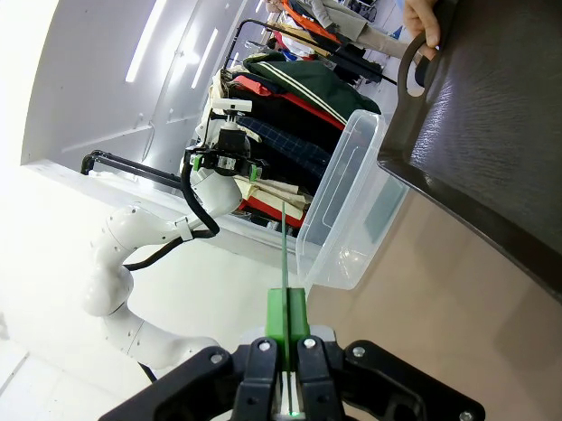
The camera's distance to the surface at x=72, y=266 comes out to 1.89 metres.
Of the surface at x=141, y=118 and the surface at x=298, y=200, the one sitting further away is the surface at x=141, y=118.
The surface at x=361, y=105 appears at a camera distance of 1.55 metres.
The image puts the surface at x=260, y=77 at a depth of 1.57 metres.
Measured in 3D, the distance from the surface at x=332, y=106 to the surface at x=40, y=54 is 1.75 metres.
